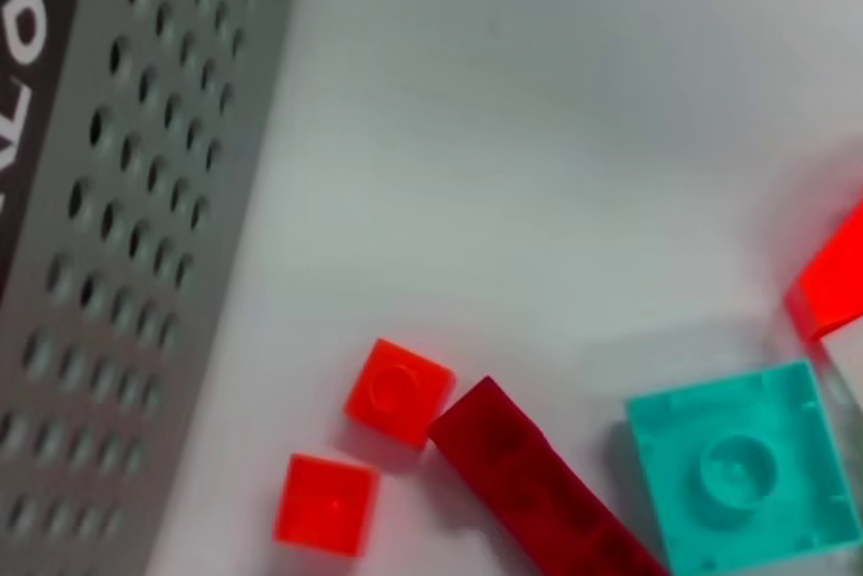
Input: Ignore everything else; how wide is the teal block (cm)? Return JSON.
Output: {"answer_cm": 3.1}
